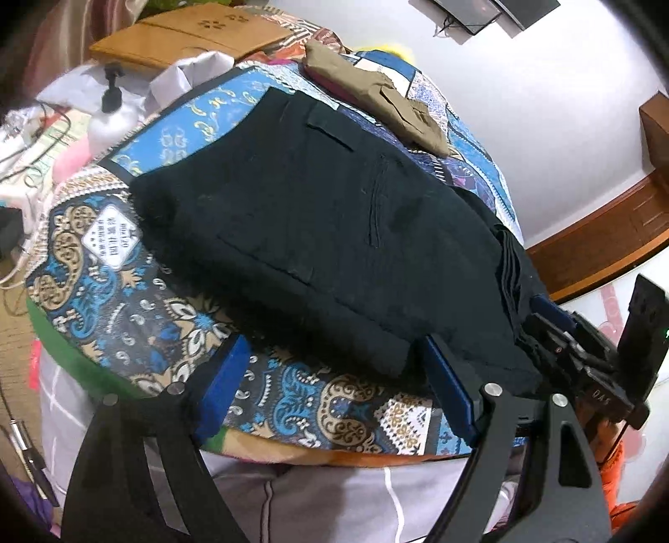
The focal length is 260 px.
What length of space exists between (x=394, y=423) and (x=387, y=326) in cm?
5.6

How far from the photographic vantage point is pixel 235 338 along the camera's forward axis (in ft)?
0.31

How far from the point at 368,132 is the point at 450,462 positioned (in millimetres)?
278

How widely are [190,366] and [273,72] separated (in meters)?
0.31

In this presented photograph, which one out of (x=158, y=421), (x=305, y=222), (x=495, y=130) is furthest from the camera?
(x=495, y=130)

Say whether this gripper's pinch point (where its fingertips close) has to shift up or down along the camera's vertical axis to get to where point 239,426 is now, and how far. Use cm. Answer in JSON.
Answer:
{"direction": "down", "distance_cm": 3.4}

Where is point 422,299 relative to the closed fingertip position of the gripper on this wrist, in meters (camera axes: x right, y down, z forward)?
(0.049, -0.018, 0.007)

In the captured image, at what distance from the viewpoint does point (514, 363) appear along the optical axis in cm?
14.0

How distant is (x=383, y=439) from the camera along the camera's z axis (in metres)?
0.11

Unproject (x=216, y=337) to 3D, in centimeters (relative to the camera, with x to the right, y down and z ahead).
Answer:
(-5.4, 3.0, 10.4)

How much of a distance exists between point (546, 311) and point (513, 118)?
5.988 ft

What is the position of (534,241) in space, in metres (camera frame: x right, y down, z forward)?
(2.036, -0.294, 2.037)

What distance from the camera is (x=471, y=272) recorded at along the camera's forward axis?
0.18m

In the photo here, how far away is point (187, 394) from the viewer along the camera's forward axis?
0.06 meters

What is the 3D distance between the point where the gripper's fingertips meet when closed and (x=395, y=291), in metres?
0.04

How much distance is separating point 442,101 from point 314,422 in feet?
3.22

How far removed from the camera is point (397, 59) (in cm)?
66.2

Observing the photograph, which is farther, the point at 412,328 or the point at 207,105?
the point at 207,105

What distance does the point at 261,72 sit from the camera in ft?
0.69

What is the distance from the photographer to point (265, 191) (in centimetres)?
13.0

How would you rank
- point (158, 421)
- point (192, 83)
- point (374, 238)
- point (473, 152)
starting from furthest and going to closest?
point (473, 152) → point (192, 83) → point (374, 238) → point (158, 421)

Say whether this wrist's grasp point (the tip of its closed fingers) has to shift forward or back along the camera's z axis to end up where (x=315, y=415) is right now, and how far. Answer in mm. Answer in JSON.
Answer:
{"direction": "back", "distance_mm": 23}

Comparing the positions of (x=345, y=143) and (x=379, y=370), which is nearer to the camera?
(x=379, y=370)

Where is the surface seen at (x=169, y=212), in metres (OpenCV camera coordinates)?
(-0.077, -0.026, 0.098)

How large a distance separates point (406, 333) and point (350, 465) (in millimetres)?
88

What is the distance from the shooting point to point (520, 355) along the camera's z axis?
146 millimetres

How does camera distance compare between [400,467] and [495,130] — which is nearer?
[400,467]
